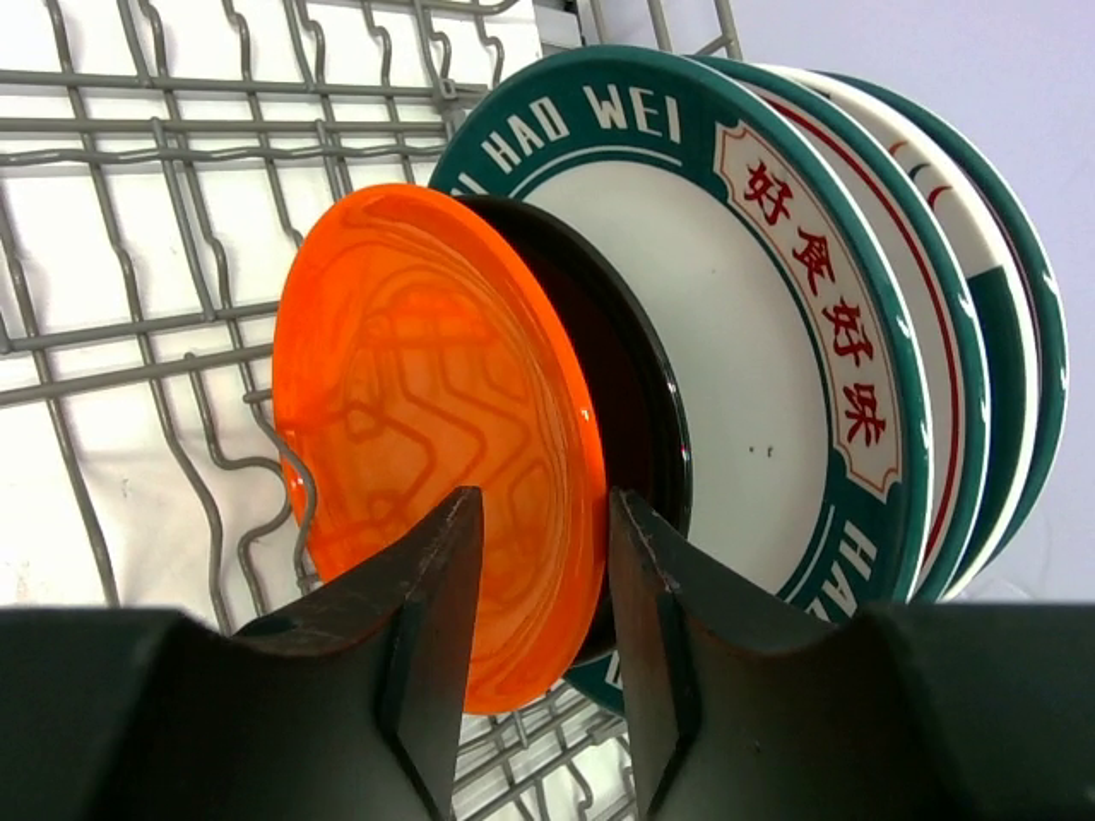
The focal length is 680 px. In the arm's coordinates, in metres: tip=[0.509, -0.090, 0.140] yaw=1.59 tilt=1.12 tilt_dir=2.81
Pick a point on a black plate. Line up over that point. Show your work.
Black plate: at (642, 411)
Going straight down, the gripper lands at: (389, 507)
Gap right in the image ~ 0.027 m
Gap up in the image ~ 0.022 m
Image right, in the arm's axes = (cos(yaw), sin(yaw)) = (cos(1.59), sin(1.59)) = (-0.019, 1.000)
Image up, in the arm's axes = (-sin(yaw), cos(yaw)) = (-1.000, -0.019)
Move = gap right * image right + gap up * image up = 0.027 * (-0.019, 1.000) + 0.022 * (-1.000, -0.019) = (-0.023, 0.027) m
Target = tip + move = (0.509, -0.090) + (-0.023, 0.027) = (0.486, -0.063) m
Length of the move = sqrt((-0.023)**2 + 0.027**2) = 0.035 m
Already lined up (within 0.02 m)? 0.035 >= 0.02, so no
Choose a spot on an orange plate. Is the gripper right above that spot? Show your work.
Orange plate: at (428, 411)
Going straight down, the gripper lands at: (389, 507)
Gap right in the image ~ 0.001 m
Gap up in the image ~ 0.029 m
Image right, in the arm's axes = (cos(yaw), sin(yaw)) = (cos(1.59), sin(1.59)) = (-0.019, 1.000)
Image up, in the arm's axes = (-sin(yaw), cos(yaw)) = (-1.000, -0.019)
Move = gap right * image right + gap up * image up = 0.001 * (-0.019, 1.000) + 0.029 * (-1.000, -0.019) = (-0.029, 0.000) m
Target = tip + move = (0.509, -0.090) + (-0.029, 0.000) = (0.480, -0.090) m
Length of the move = sqrt((-0.029)**2 + 0.000**2) = 0.029 m
Lined up (within 0.02 m)? 0.029 >= 0.02, so no
